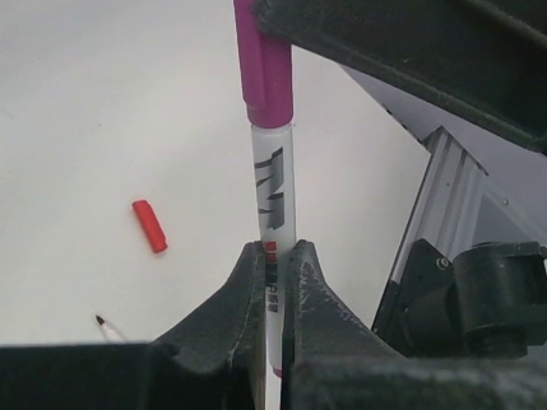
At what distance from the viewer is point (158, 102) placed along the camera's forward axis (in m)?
0.440

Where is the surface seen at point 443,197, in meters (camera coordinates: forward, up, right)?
(0.598, 0.009, 0.209)

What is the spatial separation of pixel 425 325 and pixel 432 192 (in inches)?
7.92

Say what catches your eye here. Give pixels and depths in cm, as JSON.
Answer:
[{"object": "purple pen cap", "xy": [267, 79], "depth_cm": 10.6}]

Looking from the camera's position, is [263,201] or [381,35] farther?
[263,201]

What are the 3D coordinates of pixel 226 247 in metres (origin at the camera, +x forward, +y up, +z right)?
(0.420, -0.035, -0.039)

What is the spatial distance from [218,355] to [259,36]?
0.202 ft

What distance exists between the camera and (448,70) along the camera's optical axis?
4.42 inches

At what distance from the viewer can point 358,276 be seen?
19.11 inches

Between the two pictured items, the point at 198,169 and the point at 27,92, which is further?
the point at 198,169

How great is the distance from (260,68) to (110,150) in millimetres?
319

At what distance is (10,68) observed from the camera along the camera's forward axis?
380 mm

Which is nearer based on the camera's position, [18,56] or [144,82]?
[18,56]

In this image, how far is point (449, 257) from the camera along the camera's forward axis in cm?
56.0

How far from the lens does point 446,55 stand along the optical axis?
0.360 ft

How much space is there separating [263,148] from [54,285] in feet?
0.875

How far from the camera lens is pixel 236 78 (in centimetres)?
50.3

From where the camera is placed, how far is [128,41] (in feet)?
1.470
